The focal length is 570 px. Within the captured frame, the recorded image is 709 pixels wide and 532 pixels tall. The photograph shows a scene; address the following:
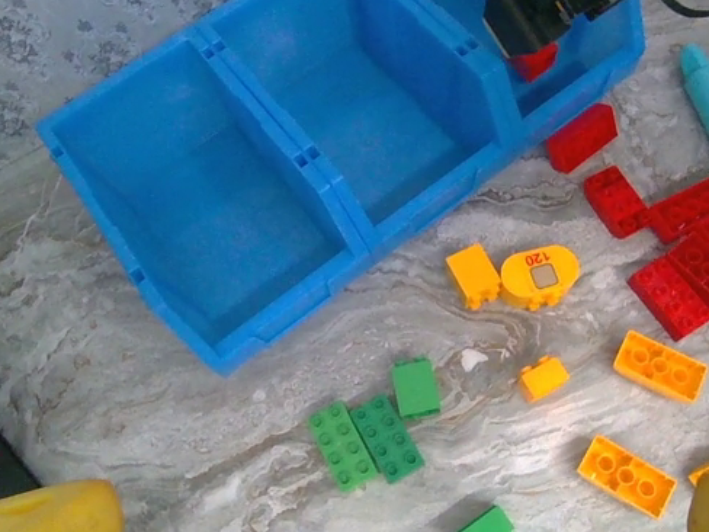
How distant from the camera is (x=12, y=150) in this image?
0.620 m

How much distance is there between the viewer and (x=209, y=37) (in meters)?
0.486

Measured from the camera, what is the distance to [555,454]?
1.399ft

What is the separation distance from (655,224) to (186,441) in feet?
1.424

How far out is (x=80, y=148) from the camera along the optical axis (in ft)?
1.649

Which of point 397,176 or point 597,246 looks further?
point 397,176

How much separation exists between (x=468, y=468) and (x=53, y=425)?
1.158ft

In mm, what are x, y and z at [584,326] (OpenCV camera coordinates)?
(192, 50, 461)

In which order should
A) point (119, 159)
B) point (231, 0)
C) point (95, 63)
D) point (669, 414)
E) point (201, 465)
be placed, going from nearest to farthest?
point (669, 414), point (201, 465), point (231, 0), point (119, 159), point (95, 63)

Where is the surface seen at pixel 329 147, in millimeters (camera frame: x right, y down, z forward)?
(-24, -113, 559)

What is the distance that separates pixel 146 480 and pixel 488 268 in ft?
1.079

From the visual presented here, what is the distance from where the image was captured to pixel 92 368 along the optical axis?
1.679 feet

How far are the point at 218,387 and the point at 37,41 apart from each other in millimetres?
358

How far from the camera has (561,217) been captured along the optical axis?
501mm

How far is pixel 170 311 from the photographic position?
1.321 ft

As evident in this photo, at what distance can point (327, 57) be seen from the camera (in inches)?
23.52

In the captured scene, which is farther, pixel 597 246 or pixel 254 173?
pixel 254 173
